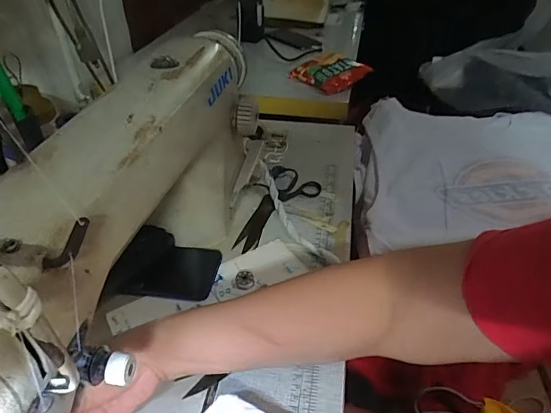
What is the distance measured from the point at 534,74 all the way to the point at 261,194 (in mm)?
989

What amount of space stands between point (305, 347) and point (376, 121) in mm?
548

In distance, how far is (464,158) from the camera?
0.74 meters

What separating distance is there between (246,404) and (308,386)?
0.218 ft

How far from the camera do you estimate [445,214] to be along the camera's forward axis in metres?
0.65

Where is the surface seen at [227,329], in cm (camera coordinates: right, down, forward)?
(-3.8, 9.9, 34.5)

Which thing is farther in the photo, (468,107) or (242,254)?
(468,107)

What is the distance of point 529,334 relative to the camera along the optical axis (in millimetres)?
287

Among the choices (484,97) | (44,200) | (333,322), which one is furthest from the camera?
(484,97)

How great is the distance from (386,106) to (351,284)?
0.56 meters

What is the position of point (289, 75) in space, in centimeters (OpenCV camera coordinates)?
(3.1, -28.7, 94.3)

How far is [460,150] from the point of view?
75.9 cm

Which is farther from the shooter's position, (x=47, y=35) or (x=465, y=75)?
(x=465, y=75)

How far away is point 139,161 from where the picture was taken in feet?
1.04

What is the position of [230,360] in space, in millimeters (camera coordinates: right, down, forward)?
(-37, 126, 350)

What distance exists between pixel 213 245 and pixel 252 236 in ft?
0.17

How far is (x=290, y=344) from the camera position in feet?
1.15

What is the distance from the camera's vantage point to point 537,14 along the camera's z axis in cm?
136.7

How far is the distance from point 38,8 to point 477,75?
1.11 meters

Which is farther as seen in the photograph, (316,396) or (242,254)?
(242,254)

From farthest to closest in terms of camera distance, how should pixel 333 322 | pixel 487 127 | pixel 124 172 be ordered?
1. pixel 487 127
2. pixel 333 322
3. pixel 124 172

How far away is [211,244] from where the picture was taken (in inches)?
21.03

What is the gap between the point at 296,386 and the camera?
38.7 cm
